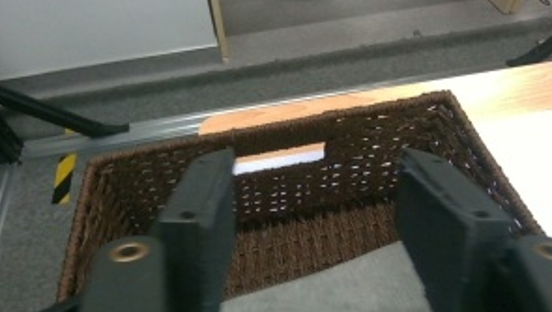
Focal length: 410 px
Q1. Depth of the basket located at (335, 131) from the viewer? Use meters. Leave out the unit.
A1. 0.301

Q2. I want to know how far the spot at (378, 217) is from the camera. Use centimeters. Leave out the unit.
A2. 36.3

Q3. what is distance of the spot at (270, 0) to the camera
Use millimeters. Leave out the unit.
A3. 1832

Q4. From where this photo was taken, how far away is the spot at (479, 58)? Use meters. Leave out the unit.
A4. 1.482

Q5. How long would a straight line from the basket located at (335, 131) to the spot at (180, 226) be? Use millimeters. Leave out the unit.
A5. 240

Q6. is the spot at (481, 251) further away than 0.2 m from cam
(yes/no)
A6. no

